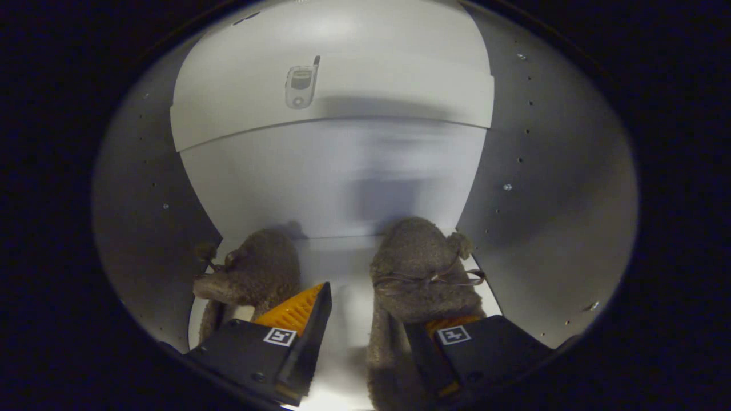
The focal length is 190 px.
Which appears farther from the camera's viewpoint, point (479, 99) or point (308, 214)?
point (308, 214)

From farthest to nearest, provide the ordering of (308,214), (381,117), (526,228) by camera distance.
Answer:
1. (308,214)
2. (381,117)
3. (526,228)

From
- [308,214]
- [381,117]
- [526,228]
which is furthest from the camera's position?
[308,214]

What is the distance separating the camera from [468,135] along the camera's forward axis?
148mm

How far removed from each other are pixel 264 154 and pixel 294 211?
0.260ft

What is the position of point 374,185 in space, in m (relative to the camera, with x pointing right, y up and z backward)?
(0.004, 0.031, -0.182)

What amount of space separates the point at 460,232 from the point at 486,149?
0.120 metres

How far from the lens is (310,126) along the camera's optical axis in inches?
5.39

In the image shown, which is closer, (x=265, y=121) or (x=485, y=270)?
(x=265, y=121)

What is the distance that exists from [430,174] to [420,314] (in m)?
0.146

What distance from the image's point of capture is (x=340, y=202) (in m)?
0.194

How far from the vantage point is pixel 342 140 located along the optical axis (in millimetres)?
149

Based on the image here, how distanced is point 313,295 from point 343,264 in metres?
0.082

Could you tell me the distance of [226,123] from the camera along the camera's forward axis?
0.381 ft

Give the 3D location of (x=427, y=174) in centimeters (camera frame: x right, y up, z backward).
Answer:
(5.7, 4.4, -17.7)

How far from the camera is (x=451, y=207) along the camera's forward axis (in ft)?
0.683

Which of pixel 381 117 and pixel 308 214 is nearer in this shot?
pixel 381 117

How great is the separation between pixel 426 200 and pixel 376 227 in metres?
0.069

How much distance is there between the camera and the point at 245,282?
0.327 ft

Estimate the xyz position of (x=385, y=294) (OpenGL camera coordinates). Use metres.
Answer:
(0.009, -0.055, -0.099)

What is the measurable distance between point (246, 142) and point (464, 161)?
216 millimetres

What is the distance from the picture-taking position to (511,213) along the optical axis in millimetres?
126

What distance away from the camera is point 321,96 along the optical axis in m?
0.120
